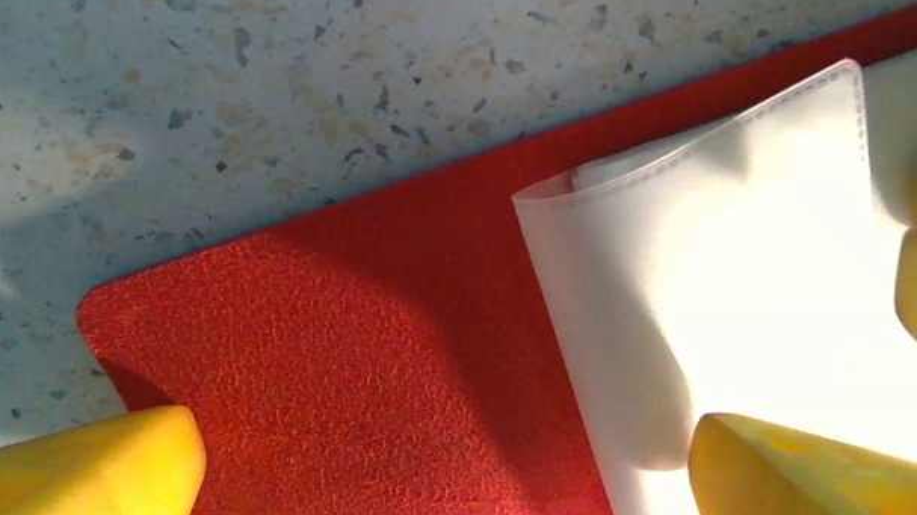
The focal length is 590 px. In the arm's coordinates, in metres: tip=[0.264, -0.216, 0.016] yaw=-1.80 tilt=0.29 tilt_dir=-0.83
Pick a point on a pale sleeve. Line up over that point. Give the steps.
Pale sleeve: pixel (736, 274)
Where the gripper would land: (437, 426)
Gap right in the picture: about 0.043 m
Gap up in the picture: about 0.027 m
Picture right, in the arm's axes = (cos(yaw), sin(yaw)) = (cos(-1.80), sin(-1.80)) = (-0.227, -0.974)
Picture up, in the arm's axes = (-sin(yaw), cos(yaw)) = (0.974, -0.227)
Move = gap right * picture right + gap up * picture up = 0.043 * (-0.227, -0.974) + 0.027 * (0.974, -0.227) = (0.017, -0.048) m
Target = tip + move = (0.264, -0.216) + (0.017, -0.048) = (0.281, -0.264) m
Distance to move = sqrt(0.017^2 + (-0.048)^2) = 0.051 m
Lined up already (within 0.02 m)? 0.051 >= 0.02, so no
